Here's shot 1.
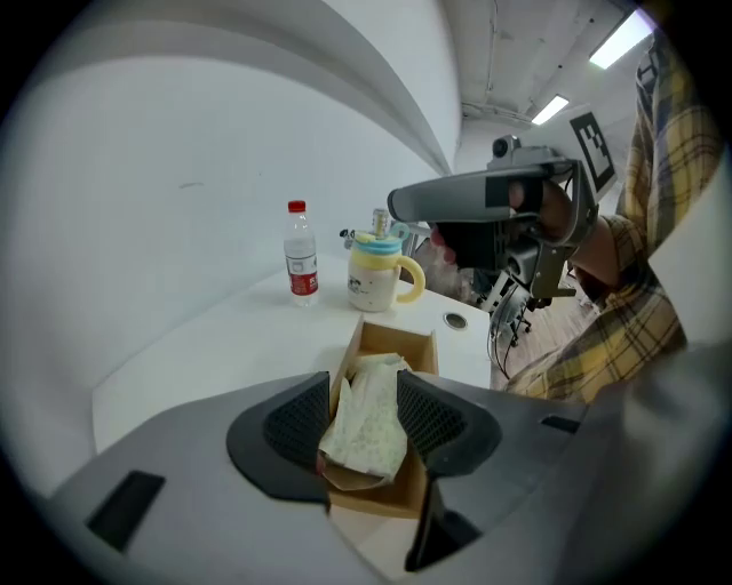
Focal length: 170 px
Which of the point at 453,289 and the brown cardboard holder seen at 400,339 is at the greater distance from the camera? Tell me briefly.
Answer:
the point at 453,289
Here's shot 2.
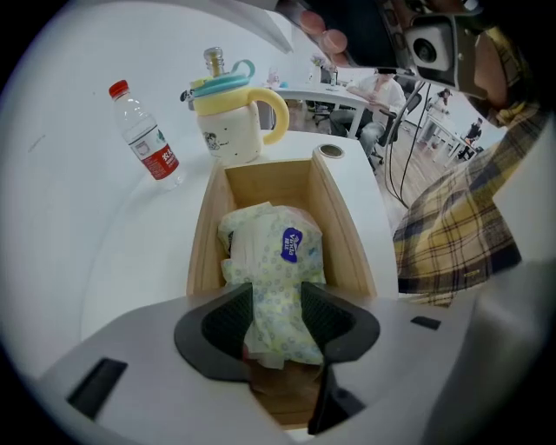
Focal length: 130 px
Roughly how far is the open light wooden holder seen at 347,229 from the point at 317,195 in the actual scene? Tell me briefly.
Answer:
That's roughly 6.5 centimeters.
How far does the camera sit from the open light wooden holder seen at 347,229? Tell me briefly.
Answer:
Roughly 8.9 centimeters.
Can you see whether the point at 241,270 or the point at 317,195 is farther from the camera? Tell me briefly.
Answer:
The point at 317,195 is further away.
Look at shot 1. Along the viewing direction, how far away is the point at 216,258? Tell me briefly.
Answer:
32.8 centimeters from the camera.
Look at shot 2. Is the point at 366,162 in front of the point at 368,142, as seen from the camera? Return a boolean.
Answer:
true
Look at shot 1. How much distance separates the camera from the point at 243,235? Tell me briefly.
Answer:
Around 37.2 centimeters.
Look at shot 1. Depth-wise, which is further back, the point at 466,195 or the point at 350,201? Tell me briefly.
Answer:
The point at 350,201 is further away.
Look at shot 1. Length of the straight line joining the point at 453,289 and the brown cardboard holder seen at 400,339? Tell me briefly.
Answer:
Around 179.8 centimeters.
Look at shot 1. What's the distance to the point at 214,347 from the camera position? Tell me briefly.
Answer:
Depth: 25.7 centimeters.
